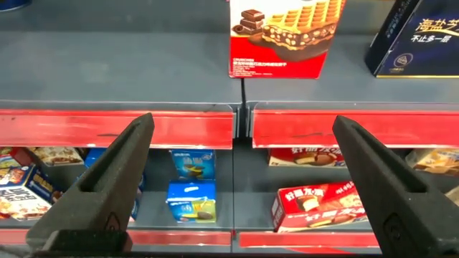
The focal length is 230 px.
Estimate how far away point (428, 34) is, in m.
0.203
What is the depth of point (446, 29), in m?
0.200
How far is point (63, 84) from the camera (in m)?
0.232
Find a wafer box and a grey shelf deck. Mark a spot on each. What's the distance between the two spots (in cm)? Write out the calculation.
Wafer box: pixel (282, 29), depth ≈ 19.9 cm
Grey shelf deck: pixel (136, 57), depth ≈ 25.8 cm
Offset in the image plane ≈ 14.8 cm
Depth offset = 25.8 − 19.9 = 5.9 cm
Straight-line distance = √(offset in the image plane² + depth offset²) = √(14.8² + 5.9²) = 15.9 cm
